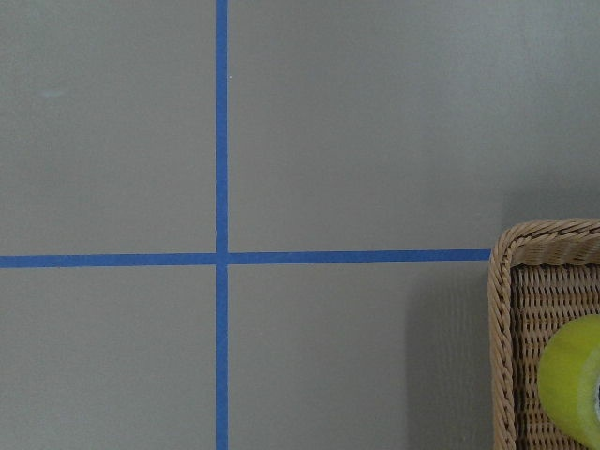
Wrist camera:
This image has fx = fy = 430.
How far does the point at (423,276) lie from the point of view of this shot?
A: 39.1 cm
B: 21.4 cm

A

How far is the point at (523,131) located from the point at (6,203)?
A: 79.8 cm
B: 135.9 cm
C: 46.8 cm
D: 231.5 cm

C

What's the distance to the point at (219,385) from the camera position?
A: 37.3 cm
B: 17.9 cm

A

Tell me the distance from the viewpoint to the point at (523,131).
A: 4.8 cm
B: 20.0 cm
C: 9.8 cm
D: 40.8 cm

D

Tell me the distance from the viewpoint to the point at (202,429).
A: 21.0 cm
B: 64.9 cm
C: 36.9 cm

C

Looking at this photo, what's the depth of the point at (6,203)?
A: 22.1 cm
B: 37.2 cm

B

